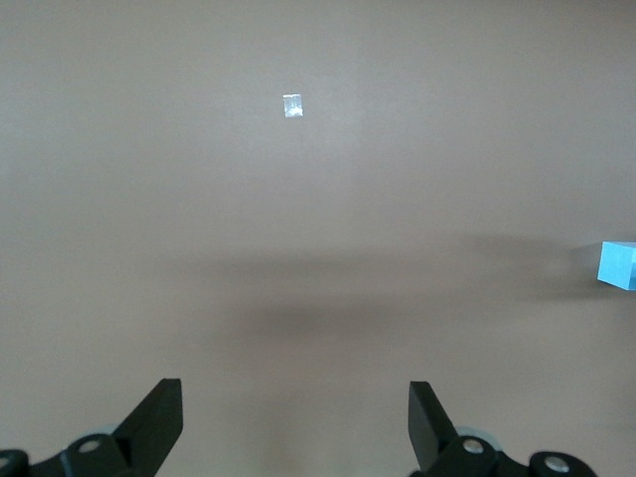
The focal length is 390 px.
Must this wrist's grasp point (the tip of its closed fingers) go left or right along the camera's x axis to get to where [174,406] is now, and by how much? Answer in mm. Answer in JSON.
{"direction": "left", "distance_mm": 45}

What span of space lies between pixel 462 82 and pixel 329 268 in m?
0.327

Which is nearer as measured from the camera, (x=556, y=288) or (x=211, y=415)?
(x=556, y=288)

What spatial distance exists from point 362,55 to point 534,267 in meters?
0.408

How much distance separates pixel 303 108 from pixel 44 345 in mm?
551

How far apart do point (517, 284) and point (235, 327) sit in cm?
44.5

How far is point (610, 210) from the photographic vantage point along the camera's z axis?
0.574 metres

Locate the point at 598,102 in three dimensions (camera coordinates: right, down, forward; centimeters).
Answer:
(39.5, -19.9, 54.3)

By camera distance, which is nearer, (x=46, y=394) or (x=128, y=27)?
(x=128, y=27)

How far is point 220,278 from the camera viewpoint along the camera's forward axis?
1.936 feet

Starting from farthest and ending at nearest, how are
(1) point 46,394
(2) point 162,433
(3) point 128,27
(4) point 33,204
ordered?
(1) point 46,394
(4) point 33,204
(3) point 128,27
(2) point 162,433

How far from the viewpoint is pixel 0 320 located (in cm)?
60.1

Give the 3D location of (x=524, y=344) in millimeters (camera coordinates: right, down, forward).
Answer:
(326, 163, 615)

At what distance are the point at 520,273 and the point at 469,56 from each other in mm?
329

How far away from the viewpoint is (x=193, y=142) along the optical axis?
551 mm

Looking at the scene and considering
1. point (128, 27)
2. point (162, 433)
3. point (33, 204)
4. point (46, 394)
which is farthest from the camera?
point (46, 394)

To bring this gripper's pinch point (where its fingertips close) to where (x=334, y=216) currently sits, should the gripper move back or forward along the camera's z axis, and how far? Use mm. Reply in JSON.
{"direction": "forward", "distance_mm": 408}

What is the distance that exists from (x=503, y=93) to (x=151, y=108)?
1.633ft

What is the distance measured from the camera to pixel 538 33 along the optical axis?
52.5 cm

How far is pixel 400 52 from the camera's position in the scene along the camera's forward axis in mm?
529

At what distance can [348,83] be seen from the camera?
21.13 inches

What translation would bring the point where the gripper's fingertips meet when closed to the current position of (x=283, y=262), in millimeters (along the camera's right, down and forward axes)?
(-46, -32, 422)

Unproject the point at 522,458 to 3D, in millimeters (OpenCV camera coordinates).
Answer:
(345, 370, 654)

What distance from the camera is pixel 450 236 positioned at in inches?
22.82

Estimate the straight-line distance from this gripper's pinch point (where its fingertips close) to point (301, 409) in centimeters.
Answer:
51.8

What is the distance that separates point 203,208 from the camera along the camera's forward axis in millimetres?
569
